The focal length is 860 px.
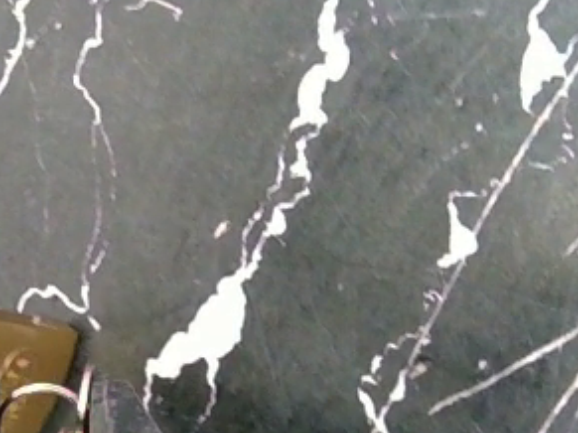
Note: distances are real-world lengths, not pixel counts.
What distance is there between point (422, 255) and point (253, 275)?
0.033m

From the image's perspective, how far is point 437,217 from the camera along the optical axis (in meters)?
0.171

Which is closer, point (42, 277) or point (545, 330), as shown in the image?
point (545, 330)

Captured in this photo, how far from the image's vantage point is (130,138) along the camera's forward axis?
0.635 ft

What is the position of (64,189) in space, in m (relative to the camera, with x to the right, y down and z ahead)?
(-0.052, -0.007, 0.197)

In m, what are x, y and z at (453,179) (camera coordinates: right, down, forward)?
(0.029, -0.006, 0.171)

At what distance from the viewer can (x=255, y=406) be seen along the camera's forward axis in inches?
6.97

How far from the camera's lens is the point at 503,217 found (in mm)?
168

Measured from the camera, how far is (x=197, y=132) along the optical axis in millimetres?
189

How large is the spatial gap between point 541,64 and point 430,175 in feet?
0.087

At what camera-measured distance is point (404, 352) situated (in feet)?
0.556

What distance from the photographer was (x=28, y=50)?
8.08 inches

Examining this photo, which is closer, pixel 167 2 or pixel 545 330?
pixel 545 330

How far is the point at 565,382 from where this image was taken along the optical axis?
0.161 m

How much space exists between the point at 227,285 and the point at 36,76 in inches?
2.79

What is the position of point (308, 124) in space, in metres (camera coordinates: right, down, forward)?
(0.003, -0.018, 0.181)

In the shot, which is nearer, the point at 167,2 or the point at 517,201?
the point at 517,201

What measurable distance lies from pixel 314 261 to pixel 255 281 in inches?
0.51

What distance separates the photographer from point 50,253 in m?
0.196

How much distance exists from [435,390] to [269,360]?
0.106ft

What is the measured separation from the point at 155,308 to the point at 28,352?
30mm
